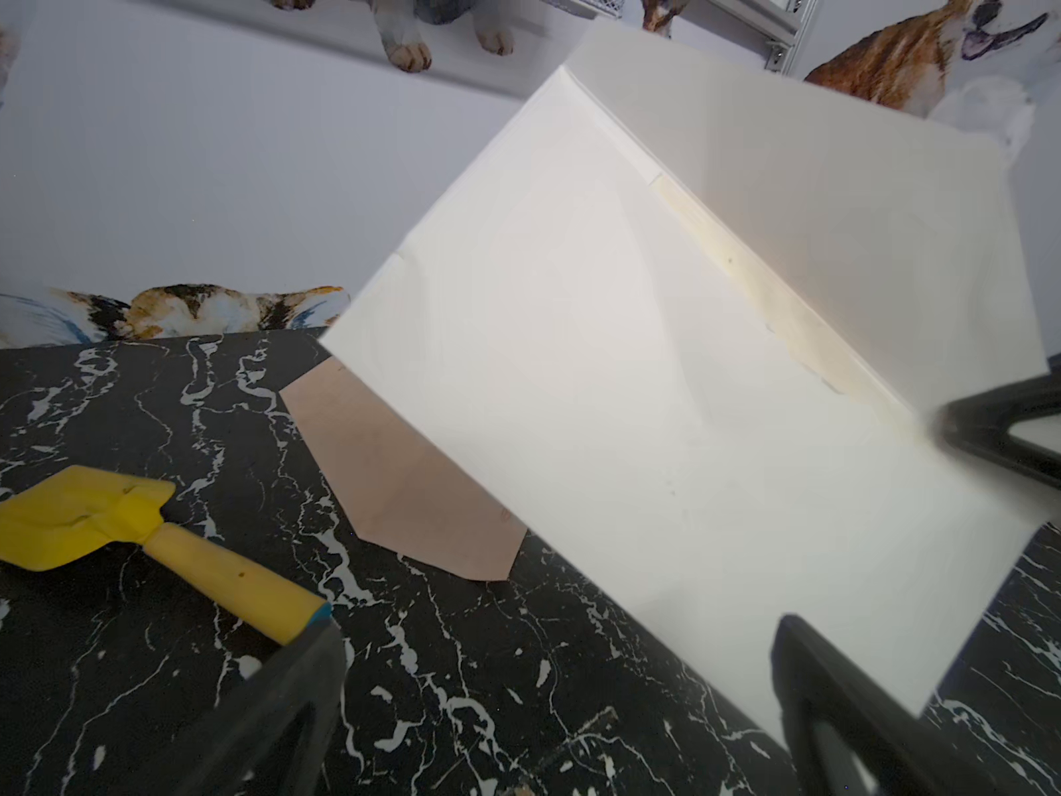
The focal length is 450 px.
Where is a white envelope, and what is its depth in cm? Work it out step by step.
Pixel: (686, 404)
Edge pixels: (512, 120), (1017, 556)
Size in the image = √((1017 - 512)² + (556 - 120)²) = 667 px
Real size ≈ 20.8 cm
Distance from the camera = focal length × real size / size in the image = 450 × 20.8 / 667 = 14.0 cm
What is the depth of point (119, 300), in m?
0.401
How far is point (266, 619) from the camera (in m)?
0.223
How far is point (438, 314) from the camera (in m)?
0.122
